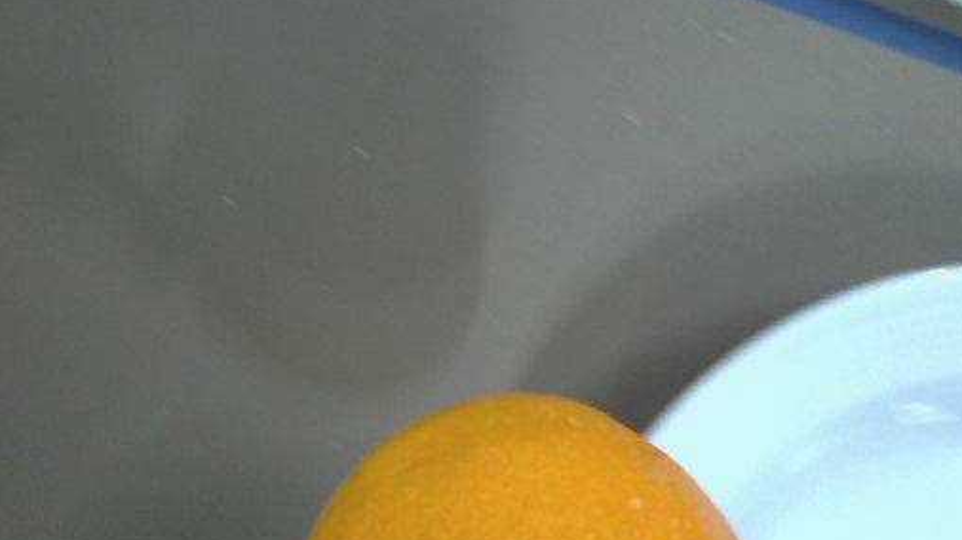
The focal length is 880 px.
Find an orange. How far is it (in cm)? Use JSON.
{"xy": [506, 493], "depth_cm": 12.5}
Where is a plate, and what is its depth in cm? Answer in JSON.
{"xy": [875, 443], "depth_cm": 23.1}
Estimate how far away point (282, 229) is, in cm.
23.1
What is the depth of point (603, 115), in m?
0.237
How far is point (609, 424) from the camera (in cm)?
14.3
